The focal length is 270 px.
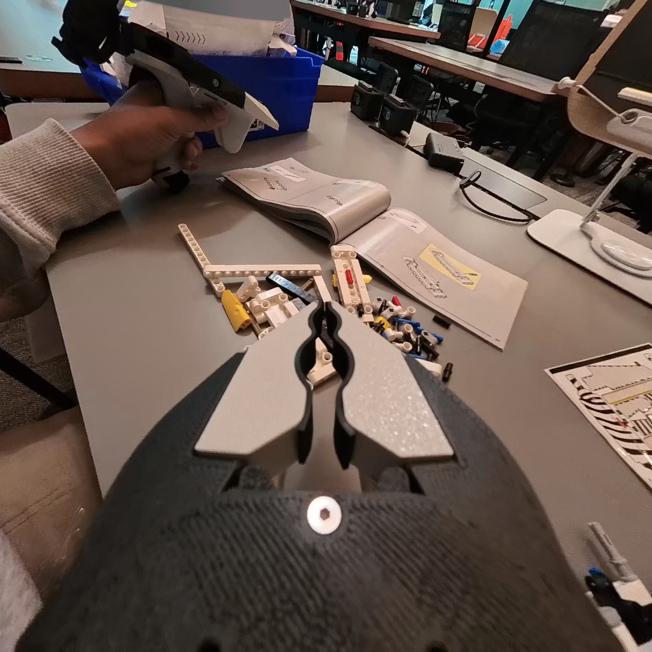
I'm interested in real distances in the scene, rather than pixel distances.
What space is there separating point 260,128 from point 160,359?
0.432 metres

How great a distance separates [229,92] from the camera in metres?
0.271

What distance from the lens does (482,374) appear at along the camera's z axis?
222mm

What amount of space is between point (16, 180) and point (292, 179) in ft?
0.855

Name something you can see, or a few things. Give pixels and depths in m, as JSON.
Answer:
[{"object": "blue bin", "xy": [282, 88], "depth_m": 0.423}, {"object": "grey table", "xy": [141, 335], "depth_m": 0.196}, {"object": "sticker sheet", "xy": [610, 398], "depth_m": 0.226}]

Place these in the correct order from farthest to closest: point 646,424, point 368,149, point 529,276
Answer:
point 368,149 → point 529,276 → point 646,424

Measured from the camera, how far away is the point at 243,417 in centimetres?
7.2

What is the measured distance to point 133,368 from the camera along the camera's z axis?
0.180 meters

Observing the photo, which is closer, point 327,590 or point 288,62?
point 327,590

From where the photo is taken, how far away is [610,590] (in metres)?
0.128

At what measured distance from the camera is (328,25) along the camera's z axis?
6.758ft

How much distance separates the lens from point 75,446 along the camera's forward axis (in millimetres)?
226

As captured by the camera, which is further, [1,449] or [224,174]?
[224,174]

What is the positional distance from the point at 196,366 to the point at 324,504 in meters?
0.162

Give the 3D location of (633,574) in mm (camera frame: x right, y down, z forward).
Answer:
(156, 126, 139)

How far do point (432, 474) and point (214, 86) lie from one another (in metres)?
0.350

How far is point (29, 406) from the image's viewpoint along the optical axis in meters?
0.782

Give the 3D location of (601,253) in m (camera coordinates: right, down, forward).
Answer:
(0.372, -0.097, 0.370)
